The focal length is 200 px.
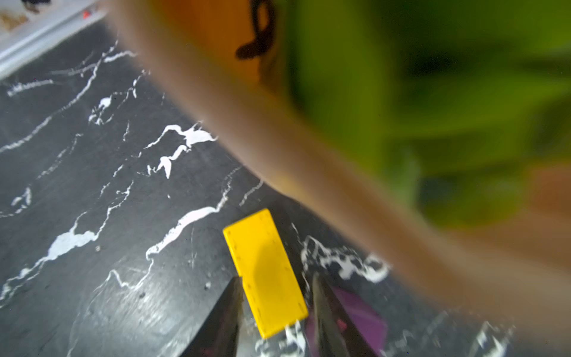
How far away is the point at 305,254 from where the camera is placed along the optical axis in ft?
0.426

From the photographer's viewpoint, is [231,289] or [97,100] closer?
[231,289]

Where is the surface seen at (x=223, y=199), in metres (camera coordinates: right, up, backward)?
(-0.036, -0.015, -0.130)

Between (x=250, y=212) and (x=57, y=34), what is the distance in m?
0.176

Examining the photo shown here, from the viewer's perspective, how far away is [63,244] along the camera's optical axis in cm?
12.0

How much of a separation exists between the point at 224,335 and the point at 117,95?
5.95 inches

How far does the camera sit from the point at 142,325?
0.117m

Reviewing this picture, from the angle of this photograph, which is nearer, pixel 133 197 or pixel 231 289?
pixel 231 289

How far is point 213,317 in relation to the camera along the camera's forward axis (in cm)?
6.9

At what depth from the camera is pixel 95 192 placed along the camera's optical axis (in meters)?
0.125

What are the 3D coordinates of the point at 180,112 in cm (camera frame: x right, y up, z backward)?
(-6.7, 3.9, -13.6)

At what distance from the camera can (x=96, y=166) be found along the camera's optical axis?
0.417 ft

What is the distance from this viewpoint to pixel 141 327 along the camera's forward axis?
11.7cm

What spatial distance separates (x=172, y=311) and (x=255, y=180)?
8.8cm

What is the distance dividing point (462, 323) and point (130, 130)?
0.248 meters

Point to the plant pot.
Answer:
(271, 148)

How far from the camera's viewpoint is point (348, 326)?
0.216 ft

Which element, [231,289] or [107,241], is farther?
[107,241]
